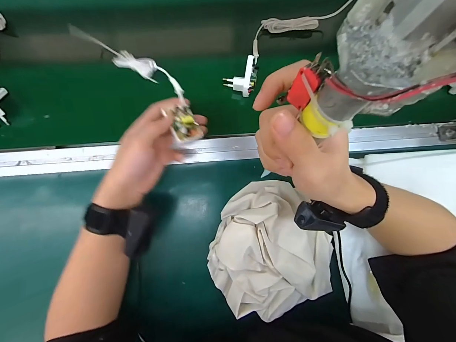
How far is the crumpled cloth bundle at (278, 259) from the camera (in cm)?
33.8
